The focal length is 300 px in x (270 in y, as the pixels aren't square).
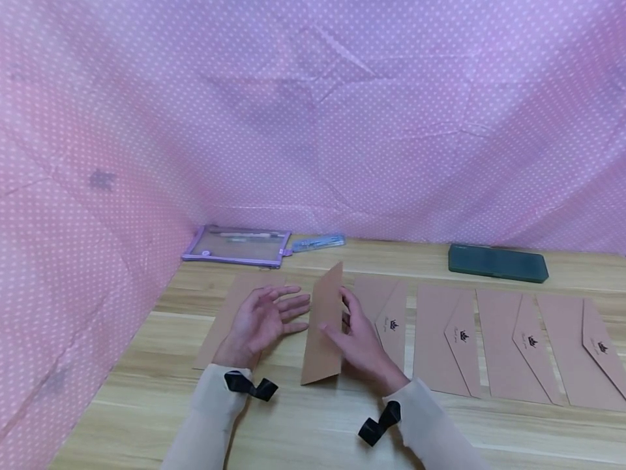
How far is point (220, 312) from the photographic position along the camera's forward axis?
24.20 inches

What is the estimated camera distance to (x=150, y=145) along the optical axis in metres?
0.605

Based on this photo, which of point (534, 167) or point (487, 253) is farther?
point (487, 253)

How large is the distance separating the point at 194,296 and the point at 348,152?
443mm

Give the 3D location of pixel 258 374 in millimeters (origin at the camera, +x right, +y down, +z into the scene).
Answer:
(-90, 262, 530)

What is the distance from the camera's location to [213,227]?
31.34 inches

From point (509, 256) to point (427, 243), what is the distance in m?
0.178

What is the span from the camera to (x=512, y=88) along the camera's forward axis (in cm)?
38.4

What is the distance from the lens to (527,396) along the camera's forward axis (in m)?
0.433

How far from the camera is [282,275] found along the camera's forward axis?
2.191 feet

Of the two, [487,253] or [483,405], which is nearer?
[483,405]

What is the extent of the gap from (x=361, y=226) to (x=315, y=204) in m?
0.116

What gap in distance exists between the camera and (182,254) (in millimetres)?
731

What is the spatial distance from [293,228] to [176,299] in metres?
0.287

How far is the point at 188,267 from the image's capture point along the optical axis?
712 mm

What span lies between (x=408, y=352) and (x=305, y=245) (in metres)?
0.340

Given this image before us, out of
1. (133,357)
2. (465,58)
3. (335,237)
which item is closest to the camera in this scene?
(465,58)

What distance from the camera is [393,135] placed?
0.526 metres

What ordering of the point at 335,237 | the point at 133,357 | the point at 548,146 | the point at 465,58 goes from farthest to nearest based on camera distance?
1. the point at 335,237
2. the point at 133,357
3. the point at 548,146
4. the point at 465,58

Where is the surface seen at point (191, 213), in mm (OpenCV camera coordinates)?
(-276, -55, 750)

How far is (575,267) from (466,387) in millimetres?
397

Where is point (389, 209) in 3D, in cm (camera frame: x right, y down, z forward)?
(15.6, -5.8, 60.7)

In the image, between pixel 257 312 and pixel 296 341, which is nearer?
pixel 257 312
